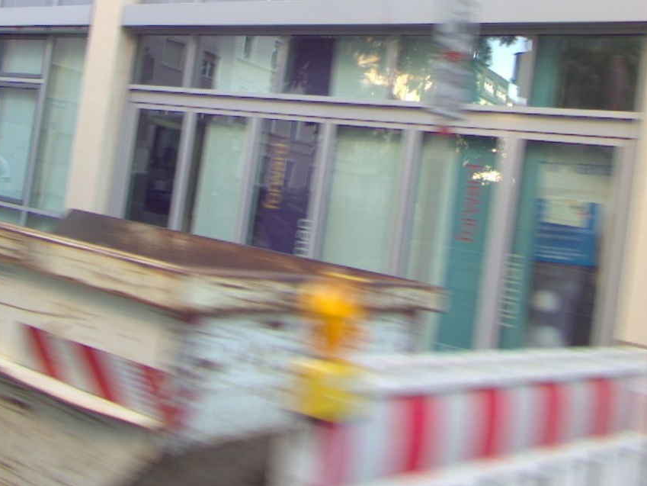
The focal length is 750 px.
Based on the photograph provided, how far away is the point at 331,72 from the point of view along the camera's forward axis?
24.6 ft

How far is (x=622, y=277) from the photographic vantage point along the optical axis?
5.86m

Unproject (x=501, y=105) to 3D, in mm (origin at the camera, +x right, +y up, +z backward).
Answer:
(1540, 1151, -6532)

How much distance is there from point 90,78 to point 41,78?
112cm

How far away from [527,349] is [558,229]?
0.99 metres

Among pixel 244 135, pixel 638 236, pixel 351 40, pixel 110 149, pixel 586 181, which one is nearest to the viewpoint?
pixel 638 236

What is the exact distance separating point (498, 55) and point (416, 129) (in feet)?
3.08

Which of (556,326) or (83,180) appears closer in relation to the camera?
(556,326)

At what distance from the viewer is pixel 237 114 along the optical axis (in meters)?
7.87

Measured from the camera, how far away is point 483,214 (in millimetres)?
6647

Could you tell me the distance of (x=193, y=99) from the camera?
322 inches

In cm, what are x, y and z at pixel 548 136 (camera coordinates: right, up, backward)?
(183, 84, -619)

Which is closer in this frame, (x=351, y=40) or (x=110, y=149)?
(x=351, y=40)

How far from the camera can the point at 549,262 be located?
6.45 meters

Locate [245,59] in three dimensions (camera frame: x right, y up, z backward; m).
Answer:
(-0.86, 1.91, -8.02)

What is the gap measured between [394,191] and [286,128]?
141 centimetres

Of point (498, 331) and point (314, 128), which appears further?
point (314, 128)

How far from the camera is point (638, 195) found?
19.0ft

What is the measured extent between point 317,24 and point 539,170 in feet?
8.03

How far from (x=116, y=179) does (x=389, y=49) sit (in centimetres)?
361

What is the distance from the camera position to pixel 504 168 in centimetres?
637

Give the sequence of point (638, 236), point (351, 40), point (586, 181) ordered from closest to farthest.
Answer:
1. point (638, 236)
2. point (586, 181)
3. point (351, 40)

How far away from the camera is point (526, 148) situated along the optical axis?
643 centimetres
